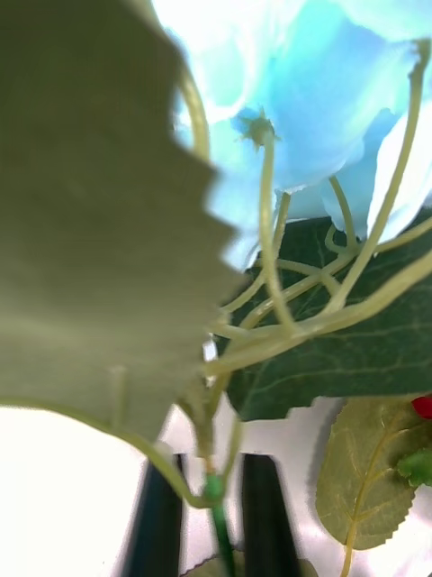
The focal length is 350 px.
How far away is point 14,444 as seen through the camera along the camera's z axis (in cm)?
12.7

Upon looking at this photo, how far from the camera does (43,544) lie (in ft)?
0.42

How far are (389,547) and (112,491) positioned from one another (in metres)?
0.11

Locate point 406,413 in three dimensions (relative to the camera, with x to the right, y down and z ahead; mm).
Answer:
(69, 45, 126)

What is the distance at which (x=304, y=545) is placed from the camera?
0.13 m

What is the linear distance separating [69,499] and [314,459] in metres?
0.09

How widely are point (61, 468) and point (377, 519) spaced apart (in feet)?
0.38

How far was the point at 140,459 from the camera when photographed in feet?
0.42

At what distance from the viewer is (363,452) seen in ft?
0.41

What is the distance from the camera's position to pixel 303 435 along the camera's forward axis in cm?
13.2

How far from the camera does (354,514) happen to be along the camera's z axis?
0.13 meters

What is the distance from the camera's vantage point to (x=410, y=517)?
0.435ft

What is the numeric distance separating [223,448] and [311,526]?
0.147 ft

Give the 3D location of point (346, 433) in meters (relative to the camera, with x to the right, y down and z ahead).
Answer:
(0.047, 0.052, 0.126)

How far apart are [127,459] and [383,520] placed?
0.10 metres

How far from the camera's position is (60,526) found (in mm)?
127

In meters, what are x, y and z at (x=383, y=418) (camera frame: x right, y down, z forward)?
(0.061, 0.047, 0.125)

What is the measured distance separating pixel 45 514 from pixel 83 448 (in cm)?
2.7
